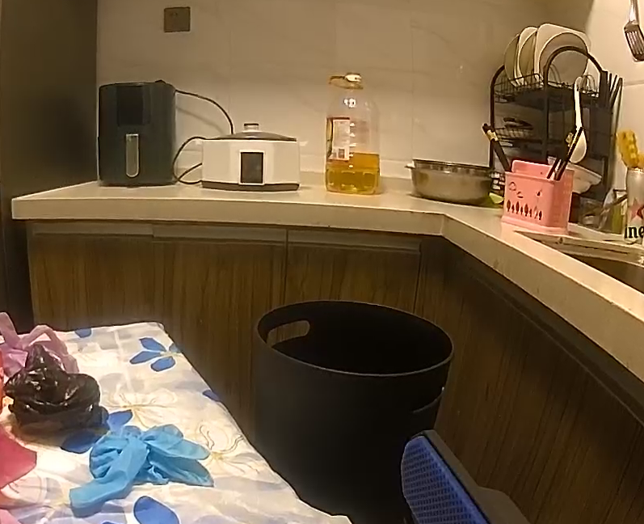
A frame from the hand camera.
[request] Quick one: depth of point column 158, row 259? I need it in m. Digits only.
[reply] 1.05
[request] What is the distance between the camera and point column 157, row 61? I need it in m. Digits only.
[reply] 1.47
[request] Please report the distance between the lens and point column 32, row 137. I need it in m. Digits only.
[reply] 1.06
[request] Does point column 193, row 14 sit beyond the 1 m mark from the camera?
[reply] yes
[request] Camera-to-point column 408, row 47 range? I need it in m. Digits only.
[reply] 1.51
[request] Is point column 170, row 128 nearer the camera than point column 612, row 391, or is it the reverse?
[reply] point column 612, row 391
